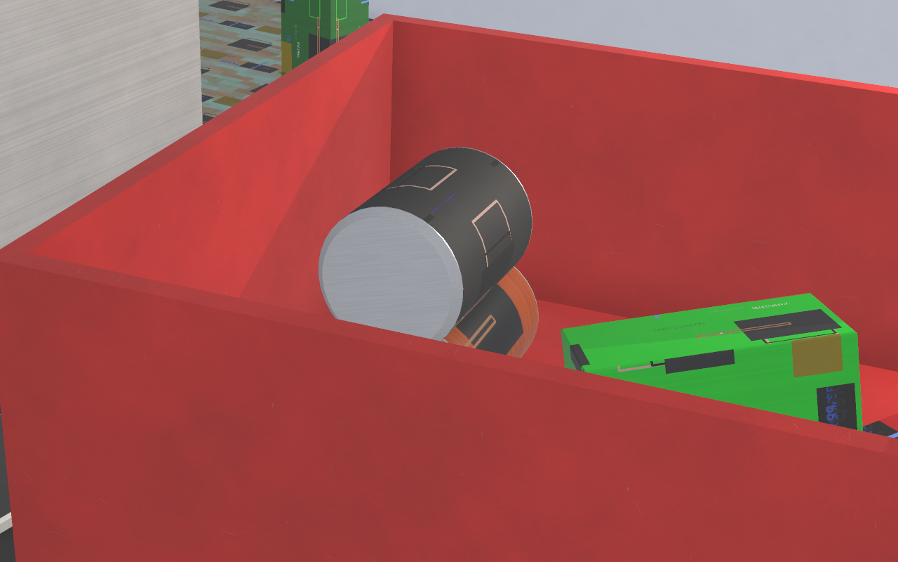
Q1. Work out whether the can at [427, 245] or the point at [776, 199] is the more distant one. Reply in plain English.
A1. The point at [776, 199], by depth.

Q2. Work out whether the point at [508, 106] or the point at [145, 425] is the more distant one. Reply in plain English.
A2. The point at [508, 106], by depth.

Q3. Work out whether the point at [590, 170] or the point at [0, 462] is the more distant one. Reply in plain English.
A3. The point at [590, 170], by depth.

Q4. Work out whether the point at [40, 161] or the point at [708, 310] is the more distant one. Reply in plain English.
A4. The point at [40, 161], by depth.

